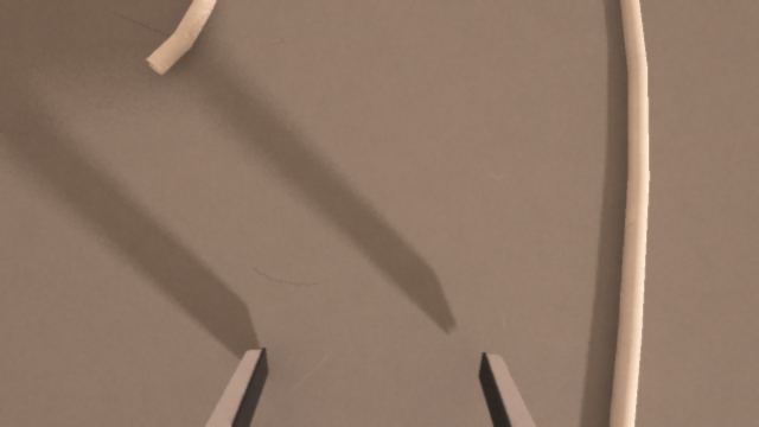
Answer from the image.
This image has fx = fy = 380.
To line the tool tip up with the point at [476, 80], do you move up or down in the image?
up
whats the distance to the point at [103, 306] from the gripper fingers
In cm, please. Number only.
7.4
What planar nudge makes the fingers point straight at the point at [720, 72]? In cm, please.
right: 12.9; up: 6.9
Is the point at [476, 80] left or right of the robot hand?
right
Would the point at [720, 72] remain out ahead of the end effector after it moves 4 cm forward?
Yes
